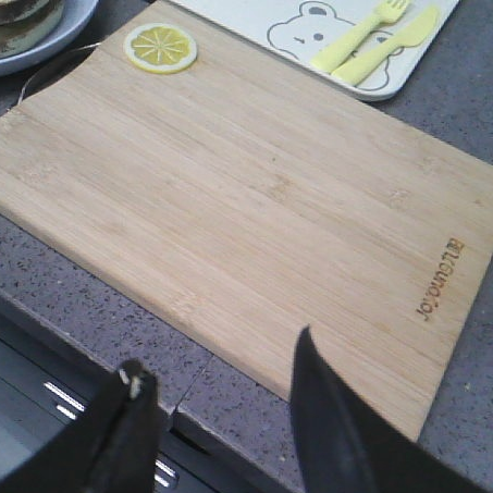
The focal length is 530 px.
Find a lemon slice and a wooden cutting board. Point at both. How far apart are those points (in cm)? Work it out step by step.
Lemon slice: pixel (160, 48), depth ≈ 42.8 cm
Wooden cutting board: pixel (256, 206), depth ≈ 35.7 cm
Difference in the image plane ≈ 14.8 cm
Depth difference = 42.8 - 35.7 = 7.1 cm
Distance = √(difference in the image plane² + depth difference²) = √(14.8² + 7.1²) = 16.4 cm
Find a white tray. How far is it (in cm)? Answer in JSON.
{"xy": [293, 27], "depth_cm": 49.0}
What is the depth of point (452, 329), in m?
0.322
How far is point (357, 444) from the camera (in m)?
0.077
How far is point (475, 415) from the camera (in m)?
0.313
